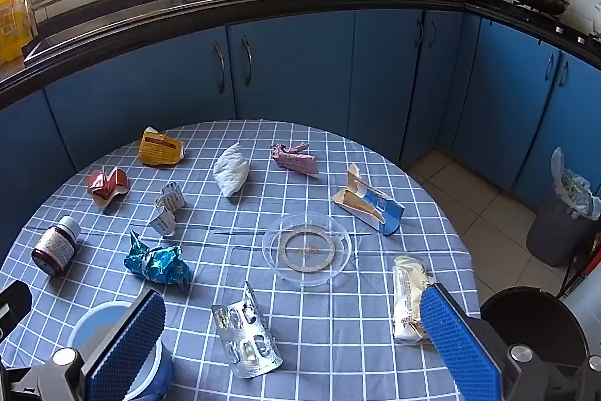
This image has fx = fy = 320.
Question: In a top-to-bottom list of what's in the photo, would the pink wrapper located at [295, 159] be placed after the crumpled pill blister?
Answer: No.

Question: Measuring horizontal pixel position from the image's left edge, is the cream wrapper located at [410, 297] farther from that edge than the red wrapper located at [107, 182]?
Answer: Yes.

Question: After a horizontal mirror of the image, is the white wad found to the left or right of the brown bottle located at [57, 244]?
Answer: Left.

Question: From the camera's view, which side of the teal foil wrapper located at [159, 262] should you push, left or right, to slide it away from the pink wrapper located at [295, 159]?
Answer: Right.

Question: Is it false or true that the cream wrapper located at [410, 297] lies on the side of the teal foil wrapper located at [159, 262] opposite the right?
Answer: False.

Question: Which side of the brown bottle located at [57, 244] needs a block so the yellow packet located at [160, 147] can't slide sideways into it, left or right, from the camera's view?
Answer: Right.

